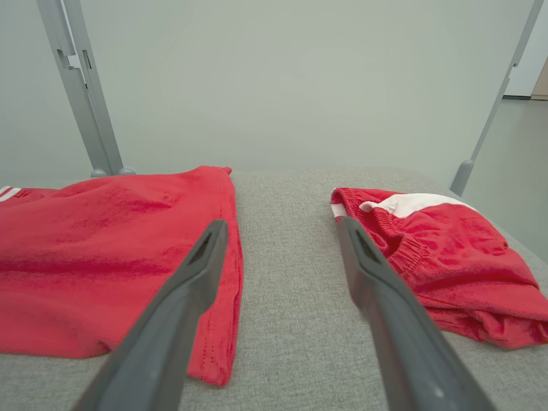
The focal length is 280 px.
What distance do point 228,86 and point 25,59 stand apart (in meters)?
0.405

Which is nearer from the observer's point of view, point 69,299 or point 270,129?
point 69,299

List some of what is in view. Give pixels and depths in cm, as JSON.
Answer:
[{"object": "shorts", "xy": [450, 257], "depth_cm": 21.1}]

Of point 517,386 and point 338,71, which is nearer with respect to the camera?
point 517,386

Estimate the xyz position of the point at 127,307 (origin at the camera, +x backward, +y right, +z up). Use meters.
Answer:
(-0.206, -0.108, -0.076)

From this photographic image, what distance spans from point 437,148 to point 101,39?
838 mm

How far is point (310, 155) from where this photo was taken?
0.726 meters

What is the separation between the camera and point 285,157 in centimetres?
71.9

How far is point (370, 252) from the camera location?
0.091m

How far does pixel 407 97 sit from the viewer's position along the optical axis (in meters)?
0.683

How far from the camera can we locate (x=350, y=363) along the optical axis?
0.611ft

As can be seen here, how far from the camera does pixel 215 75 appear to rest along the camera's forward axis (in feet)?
1.965

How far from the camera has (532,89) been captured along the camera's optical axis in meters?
2.890

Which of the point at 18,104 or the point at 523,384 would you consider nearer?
the point at 523,384

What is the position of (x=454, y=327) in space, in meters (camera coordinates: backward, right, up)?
(-0.207, 0.134, -0.091)

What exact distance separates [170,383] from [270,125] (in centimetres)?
65.2

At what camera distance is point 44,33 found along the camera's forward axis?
518 mm

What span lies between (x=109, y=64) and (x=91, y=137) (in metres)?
0.174
